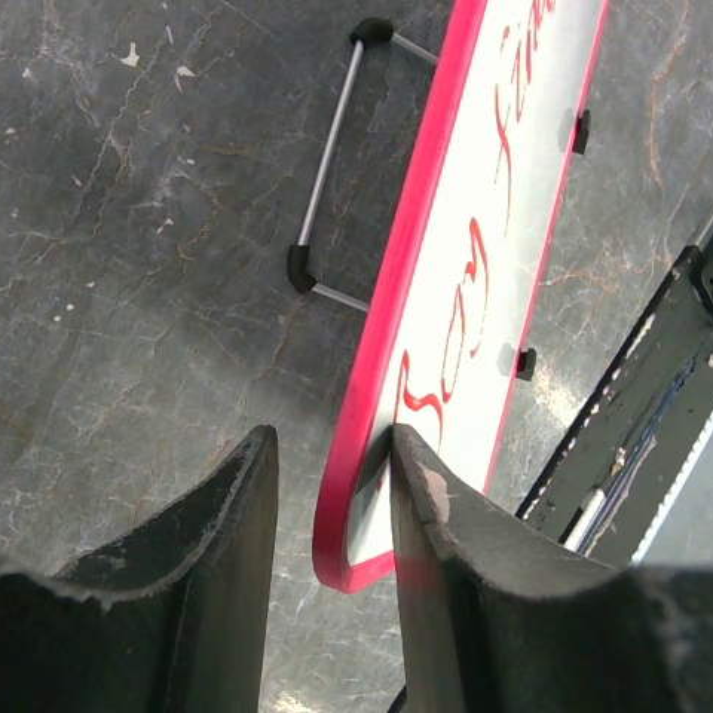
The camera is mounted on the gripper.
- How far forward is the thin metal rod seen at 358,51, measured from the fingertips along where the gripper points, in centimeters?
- Around 27.1 cm to go.
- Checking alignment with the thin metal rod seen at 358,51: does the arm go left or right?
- Should be right.
